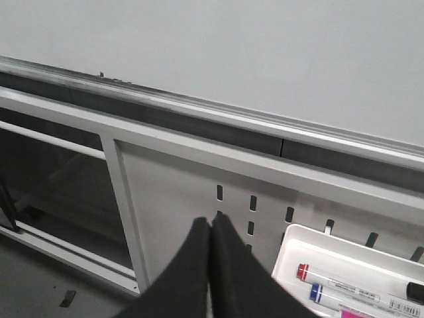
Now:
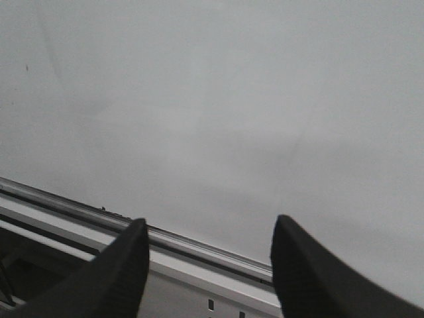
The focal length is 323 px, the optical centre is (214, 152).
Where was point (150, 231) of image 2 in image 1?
[151, 96]
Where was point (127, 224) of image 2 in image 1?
[128, 91]
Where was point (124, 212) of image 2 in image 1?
[124, 77]
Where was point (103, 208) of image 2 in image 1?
[101, 74]
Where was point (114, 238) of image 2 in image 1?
[115, 118]
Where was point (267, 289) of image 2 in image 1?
[283, 159]
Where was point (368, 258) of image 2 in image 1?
[409, 83]
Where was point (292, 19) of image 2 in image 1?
out of view
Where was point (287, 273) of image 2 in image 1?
on the gripper
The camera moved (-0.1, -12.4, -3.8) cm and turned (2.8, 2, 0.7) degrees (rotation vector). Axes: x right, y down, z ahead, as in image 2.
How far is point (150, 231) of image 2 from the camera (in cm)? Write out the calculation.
In image 1: (151, 96)
Lens distortion: small
Without the rotation = (151, 96) rotated by (-2.8, -2, -0.7) degrees = (139, 113)
Parallax in y = 113 - 231 = -118 px
Pixels from centre = 113 - 152 = -39 px
Depth = (focal length · move down - pixels from centre · move ahead) / parallax = (323 · (-12.4) - (-39) · (-3.8)) / (-118) = (-4005.2 - 148.2) / (-118) = -4153.4 / (-118) = 35.2 cm
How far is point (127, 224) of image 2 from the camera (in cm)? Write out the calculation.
In image 1: (128, 91)
Lens distortion: small
Without the rotation = (128, 91) rotated by (-2.8, -2, -0.7) degrees = (116, 108)
Parallax in y = 108 - 224 = -116 px
Pixels from centre = 108 - 152 = -44 px
Depth = (focal length · move down - pixels from centre · move ahead) / parallax = (323 · (-12.4) - (-44) · (-3.8)) / (-116) = (-4005.2 - 167.2) / (-116) = -4172.4 / (-116) = 36.0 cm
